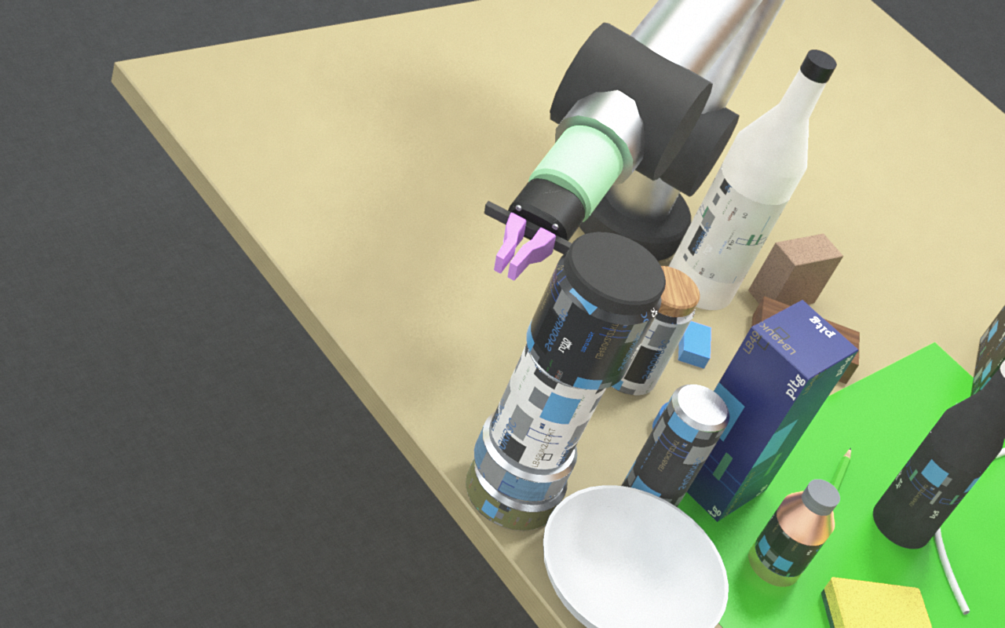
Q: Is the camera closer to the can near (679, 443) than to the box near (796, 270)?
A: Yes
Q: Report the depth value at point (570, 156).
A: 1.29 meters
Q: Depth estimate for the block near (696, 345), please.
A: 1.59 meters
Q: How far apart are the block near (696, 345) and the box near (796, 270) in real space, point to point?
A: 0.15 meters
